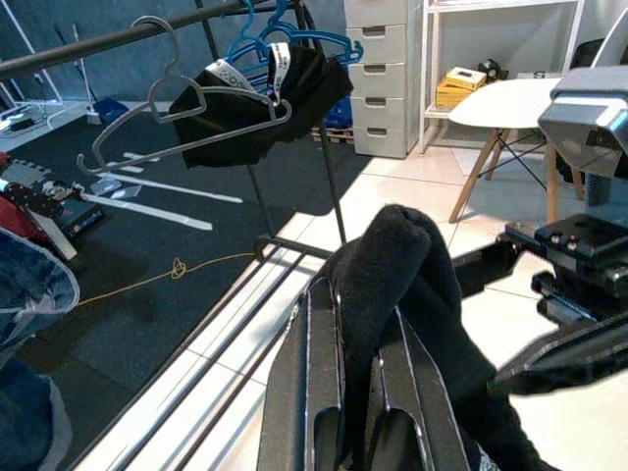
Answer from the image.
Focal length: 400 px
### What is the distance between the camera and the spot at column 126, row 412 in meters? A rough figure will do.
1.00 metres

### what is distance of the spot at column 579, row 76 to the camera
Report lengths in meters. A rough figure will do.
0.16 metres

### How much deeper does the spot at column 478, row 94 sit in the image than the spot at column 381, row 285 in meters? A rough figure will do.
1.22 metres

### Which one is more distant from the lens: the spot at column 526, row 237 or the spot at column 235, row 444?
the spot at column 235, row 444

### Is the spot at column 111, row 417 at less than 0.5 metres from the camera? Yes or no?
no

### I need the actual distance from the spot at column 381, row 285 to the spot at column 478, row 94, not the on-screen one. Report lengths in meters. A rough figure will do.
1.41 metres

### How far is the spot at column 579, row 76 from the spot at column 126, row 412 in meters? A rough figure will do.
1.16 metres

